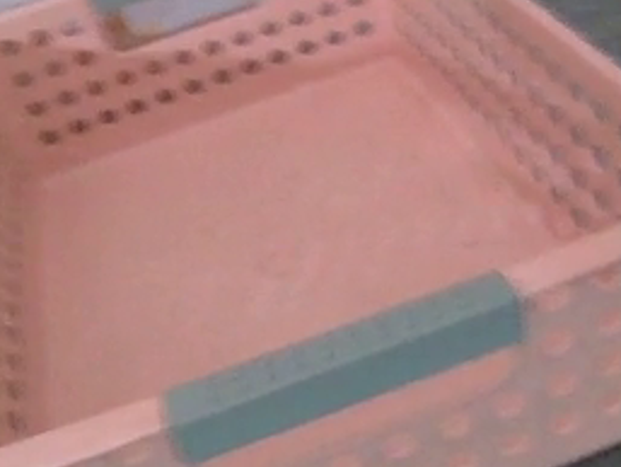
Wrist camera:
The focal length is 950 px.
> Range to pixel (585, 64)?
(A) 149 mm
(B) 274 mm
B
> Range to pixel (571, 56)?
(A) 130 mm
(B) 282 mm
B
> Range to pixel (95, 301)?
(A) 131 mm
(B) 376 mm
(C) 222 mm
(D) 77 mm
B
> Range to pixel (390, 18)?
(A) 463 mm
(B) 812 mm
A
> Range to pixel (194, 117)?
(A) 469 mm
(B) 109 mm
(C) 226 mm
A
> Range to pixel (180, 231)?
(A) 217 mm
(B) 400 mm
B
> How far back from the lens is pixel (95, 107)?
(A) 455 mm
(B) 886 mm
A
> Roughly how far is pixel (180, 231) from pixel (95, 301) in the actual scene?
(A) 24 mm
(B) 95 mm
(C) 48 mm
C
